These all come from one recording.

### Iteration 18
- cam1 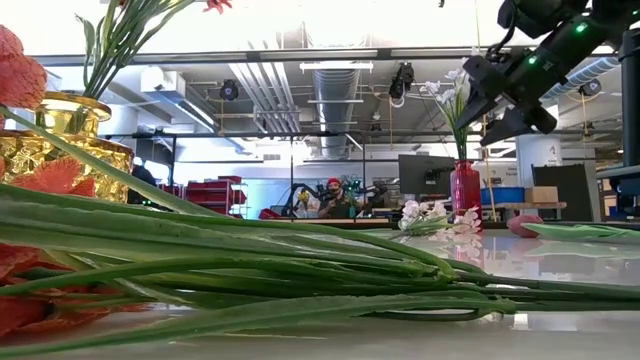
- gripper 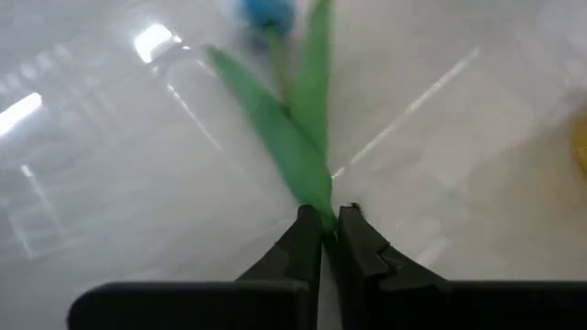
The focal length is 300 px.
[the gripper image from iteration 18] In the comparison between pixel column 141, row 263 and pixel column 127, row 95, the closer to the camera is pixel column 141, row 263.

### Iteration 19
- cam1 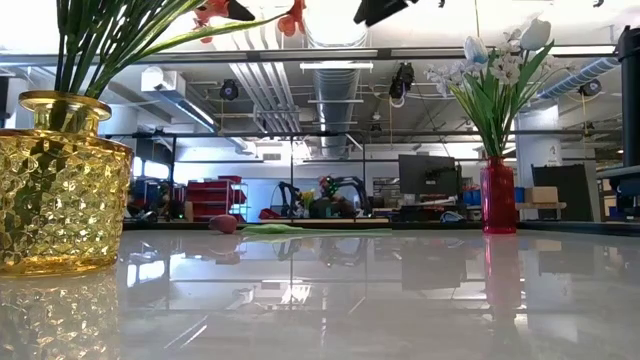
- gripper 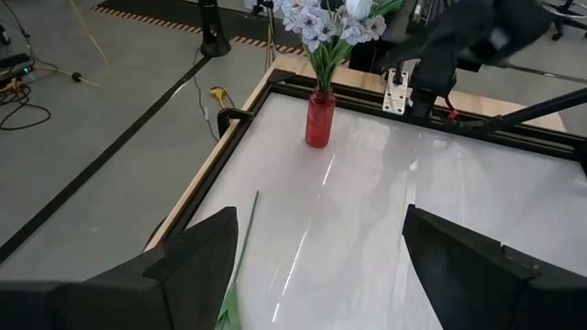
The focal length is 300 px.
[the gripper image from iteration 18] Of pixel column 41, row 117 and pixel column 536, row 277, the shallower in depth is pixel column 536, row 277.
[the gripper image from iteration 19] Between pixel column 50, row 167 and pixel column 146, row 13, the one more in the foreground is pixel column 50, row 167.
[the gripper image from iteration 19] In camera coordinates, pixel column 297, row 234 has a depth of 505 millimeters.
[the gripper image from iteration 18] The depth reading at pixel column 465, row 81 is 133 millimeters.
